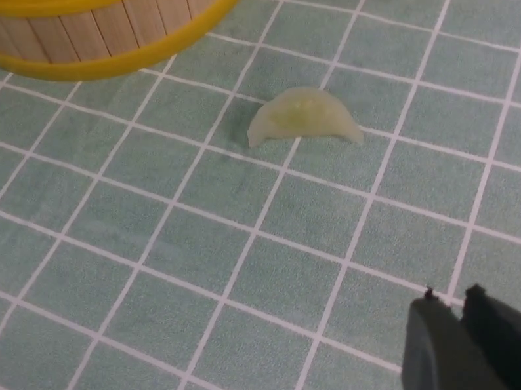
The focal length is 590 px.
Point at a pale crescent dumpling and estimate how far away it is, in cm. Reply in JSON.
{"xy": [306, 113], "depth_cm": 31.6}
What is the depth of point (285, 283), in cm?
29.1
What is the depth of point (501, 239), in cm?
28.7
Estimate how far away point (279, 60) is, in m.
0.36
